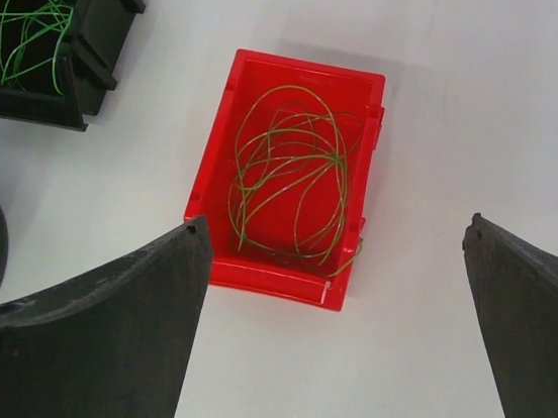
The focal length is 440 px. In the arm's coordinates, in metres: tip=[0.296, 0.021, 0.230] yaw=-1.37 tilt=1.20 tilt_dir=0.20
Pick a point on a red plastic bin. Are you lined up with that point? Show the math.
Red plastic bin: at (350, 89)
Spot straight below the gripper: (337, 271)
Offset right in the picture ≈ 0.010 m
Offset up in the picture ≈ 0.143 m
Picture right, in the arm's axes = (cos(yaw), sin(yaw)) = (cos(-1.37), sin(-1.37)) = (0.199, -0.980)
Picture up, in the arm's axes = (-sin(yaw), cos(yaw)) = (0.980, 0.199)
Move = offset right * picture right + offset up * picture up = 0.010 * (0.199, -0.980) + 0.143 * (0.980, 0.199) = (0.142, 0.019) m
Goal = tip + move = (0.296, 0.021) + (0.142, 0.019) = (0.438, 0.040) m
Distance to move = sqrt(0.142^2 + 0.019^2) = 0.143 m
Lined up (within 0.02 m)? 0.143 >= 0.02, so no
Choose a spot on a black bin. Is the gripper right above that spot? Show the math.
Black bin: at (88, 51)
Spot straight below the gripper: (337, 271)
Offset right in the picture ≈ -0.207 m
Offset up in the picture ≈ 0.179 m
Picture right, in the arm's axes = (cos(yaw), sin(yaw)) = (cos(-1.37), sin(-1.37)) = (0.199, -0.980)
Picture up, in the arm's axes = (-sin(yaw), cos(yaw)) = (0.980, 0.199)
Move = offset right * picture right + offset up * picture up = -0.207 * (0.199, -0.980) + 0.179 * (0.980, 0.199) = (0.134, 0.238) m
Goal = tip + move = (0.296, 0.021) + (0.134, 0.238) = (0.430, 0.259) m
Distance to move = sqrt(0.134^2 + 0.238^2) = 0.273 m
Lined up (within 0.02 m)? 0.273 >= 0.02, so no
